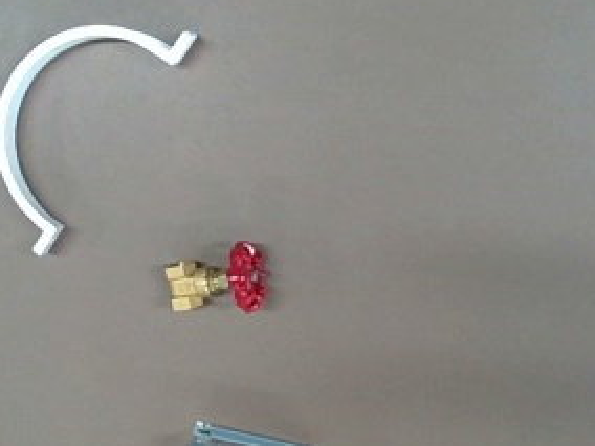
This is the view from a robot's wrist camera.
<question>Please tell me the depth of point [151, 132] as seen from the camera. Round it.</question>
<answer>61 cm.</answer>
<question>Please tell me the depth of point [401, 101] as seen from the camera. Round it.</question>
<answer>61 cm.</answer>
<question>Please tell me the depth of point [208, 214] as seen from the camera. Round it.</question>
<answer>62 cm.</answer>
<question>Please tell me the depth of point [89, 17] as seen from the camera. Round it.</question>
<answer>60 cm.</answer>
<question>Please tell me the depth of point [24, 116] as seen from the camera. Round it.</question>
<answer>61 cm.</answer>
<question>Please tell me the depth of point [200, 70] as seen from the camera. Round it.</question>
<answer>61 cm.</answer>
